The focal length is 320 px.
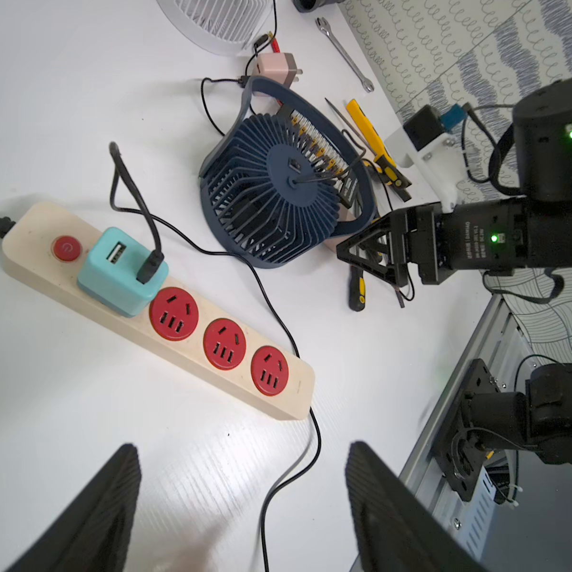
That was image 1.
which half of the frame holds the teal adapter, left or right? Left.
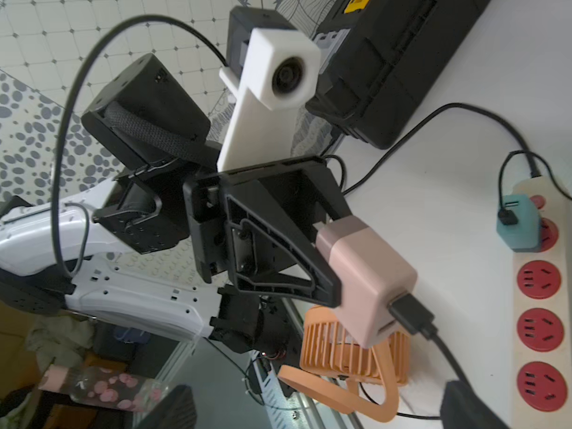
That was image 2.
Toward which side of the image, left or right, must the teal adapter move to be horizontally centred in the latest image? Left.
